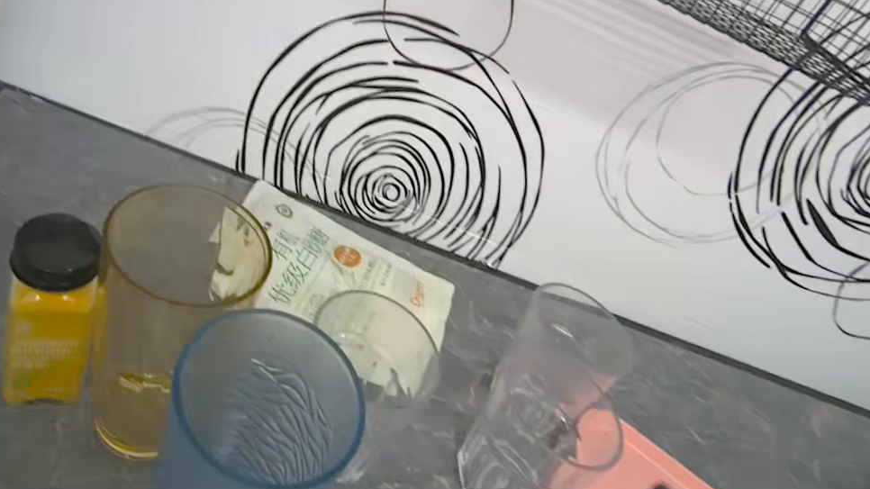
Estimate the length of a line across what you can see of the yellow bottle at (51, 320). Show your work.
Actual size ≈ 10.8 cm
Opposite edges: (47, 399), (57, 213)
Size in pixels = √((57 − 47)² + (399 − 213)²) = 186 px
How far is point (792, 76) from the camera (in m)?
0.56
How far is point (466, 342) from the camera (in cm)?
53.8
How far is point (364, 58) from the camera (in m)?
0.59
